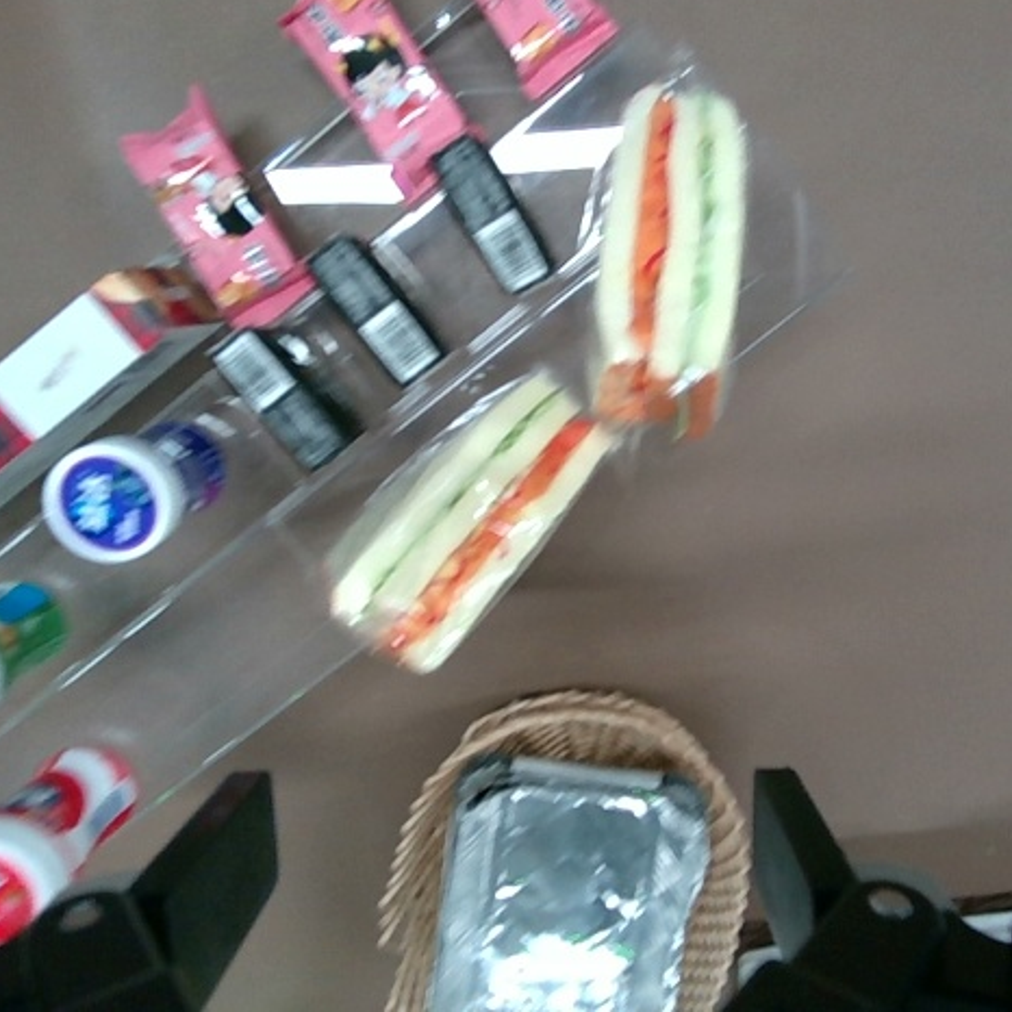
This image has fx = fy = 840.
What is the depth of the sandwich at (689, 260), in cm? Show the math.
Actual span ≈ 5.2 cm
Endpoints: (601, 252), (741, 265)
Apparent span = √((741 - 601)² + (265 - 252)²) = 141 px
Depth = focal length × actual span / apparent span = 840 × 5.2 / 141 = 31.0 cm
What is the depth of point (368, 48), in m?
0.433
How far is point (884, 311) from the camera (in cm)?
53.3
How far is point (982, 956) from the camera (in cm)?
9.5
